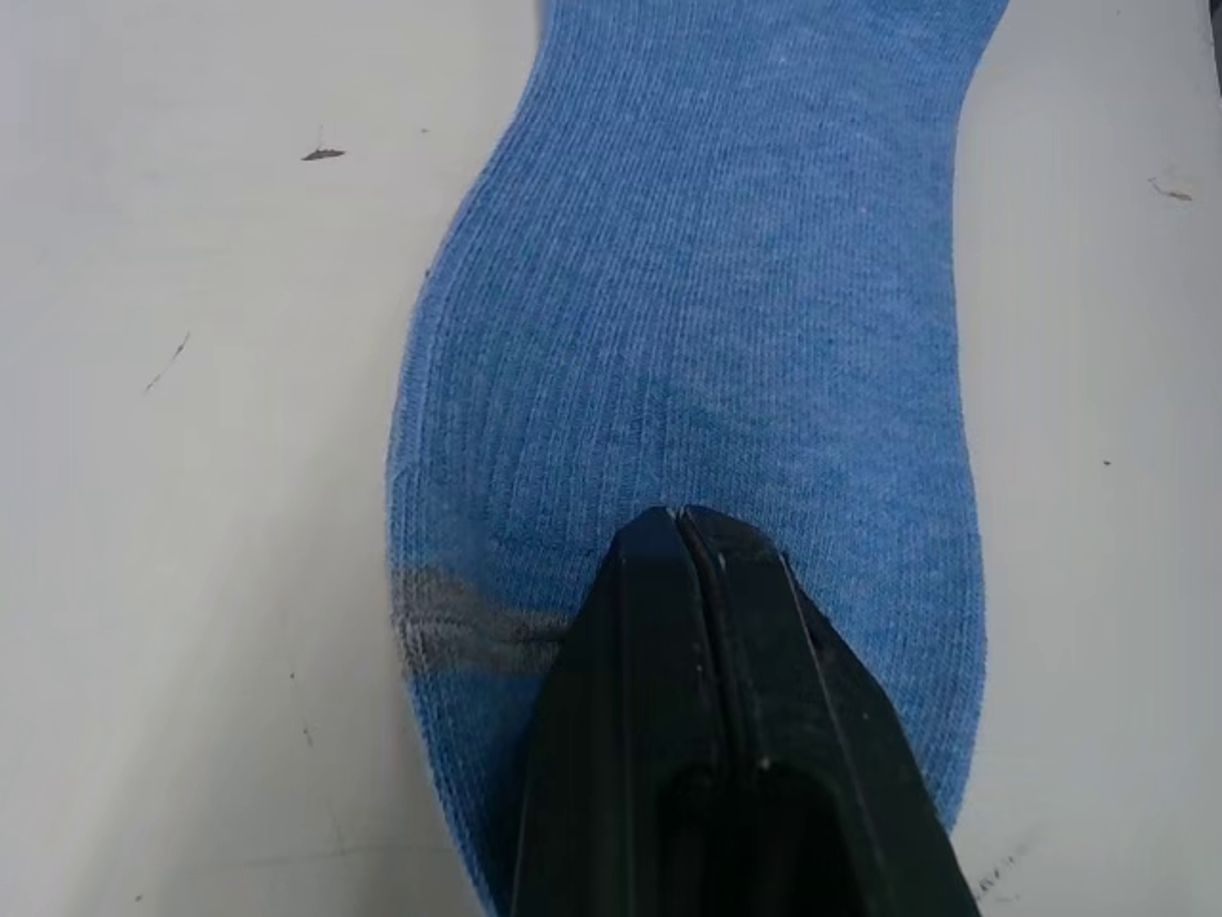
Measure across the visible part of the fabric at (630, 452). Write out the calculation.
True span ≈ 7.7 cm
Edge pixels: (392, 446), (967, 462)
Apparent span = √((967 - 392)² + (462 - 446)²) = 575 px
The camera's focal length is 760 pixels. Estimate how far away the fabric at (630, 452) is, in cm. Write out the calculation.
Depth = focal length × true span / apparent span = 760 × 7.7 / 575 = 10.2 cm
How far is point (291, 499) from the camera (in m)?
0.112
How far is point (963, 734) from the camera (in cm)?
9.0
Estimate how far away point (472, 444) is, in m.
0.094
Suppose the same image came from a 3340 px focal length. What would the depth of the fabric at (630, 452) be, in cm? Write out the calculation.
Depth = focal length × true span / apparent span = 3340 × 7.7 / 575 = 44.7 cm
